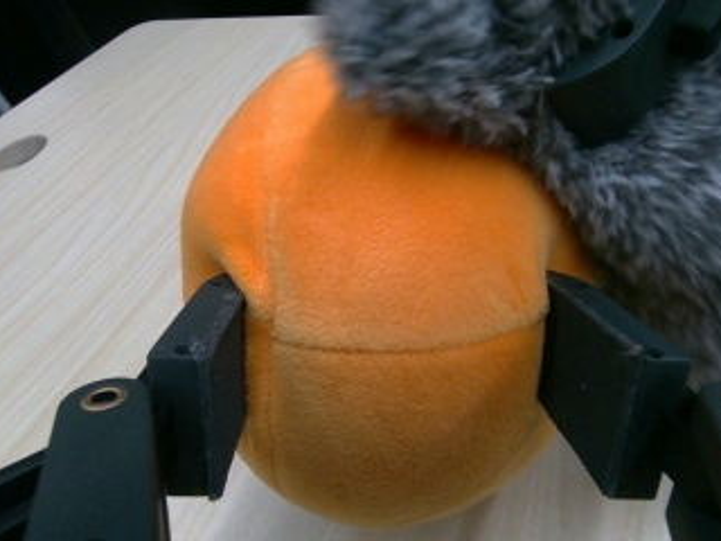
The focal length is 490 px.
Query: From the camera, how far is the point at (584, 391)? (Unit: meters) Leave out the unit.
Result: 0.077
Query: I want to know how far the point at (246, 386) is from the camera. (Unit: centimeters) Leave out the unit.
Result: 8.3
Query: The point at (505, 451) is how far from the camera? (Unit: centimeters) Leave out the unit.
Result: 8.7
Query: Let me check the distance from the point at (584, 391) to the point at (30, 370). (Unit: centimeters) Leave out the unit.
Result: 25.4
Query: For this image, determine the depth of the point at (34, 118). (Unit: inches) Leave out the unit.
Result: 17.0
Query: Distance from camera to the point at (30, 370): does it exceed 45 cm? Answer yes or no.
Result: no
